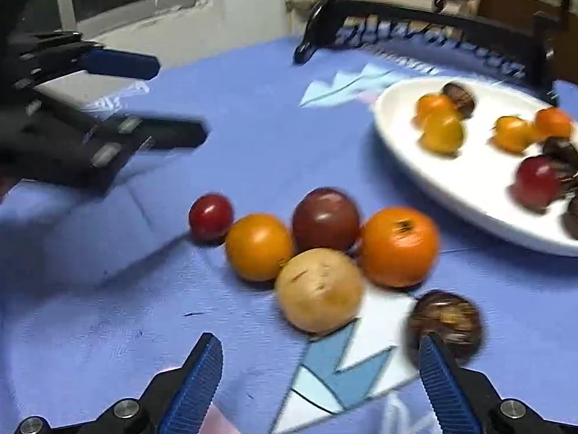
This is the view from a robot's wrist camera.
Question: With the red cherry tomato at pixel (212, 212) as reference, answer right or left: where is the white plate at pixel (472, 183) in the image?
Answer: right

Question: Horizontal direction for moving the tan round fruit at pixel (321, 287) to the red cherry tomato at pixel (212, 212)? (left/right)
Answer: left

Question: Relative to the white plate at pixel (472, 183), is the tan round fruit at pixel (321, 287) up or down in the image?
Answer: down

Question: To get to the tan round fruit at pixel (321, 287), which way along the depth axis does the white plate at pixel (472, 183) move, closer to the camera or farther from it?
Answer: closer

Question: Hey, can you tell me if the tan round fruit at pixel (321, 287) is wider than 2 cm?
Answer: yes

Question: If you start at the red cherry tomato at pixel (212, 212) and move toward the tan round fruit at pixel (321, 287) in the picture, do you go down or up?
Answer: down

